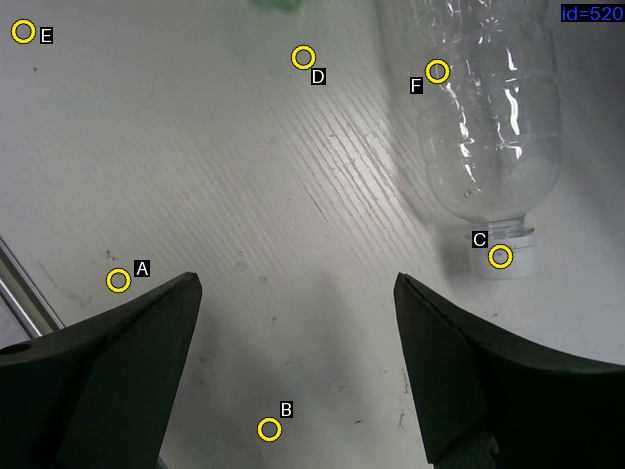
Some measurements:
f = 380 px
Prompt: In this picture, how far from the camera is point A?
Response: Point A appears at a camera distance of 8.4 inches.

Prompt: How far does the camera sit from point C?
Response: In camera coordinates, point C has a depth of 7.2 inches.

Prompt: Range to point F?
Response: The camera depth at point F is 7.7 inches.

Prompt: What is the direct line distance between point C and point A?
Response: Point C and point A sit about 8.0 inches from each other.

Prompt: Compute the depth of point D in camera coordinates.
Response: From the viewpoint of this photo, point D is 8.5 inches away.

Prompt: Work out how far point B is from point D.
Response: The vector from point B to point D has a length of 8.4 inches.

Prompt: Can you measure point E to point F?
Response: Point F lies at a distance from point E of about 8.8 inches.

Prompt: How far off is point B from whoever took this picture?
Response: From where the picture was taken, point B is about 8.7 inches away.

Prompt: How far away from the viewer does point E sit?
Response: The camera is separated from point E by 8.1 inches.

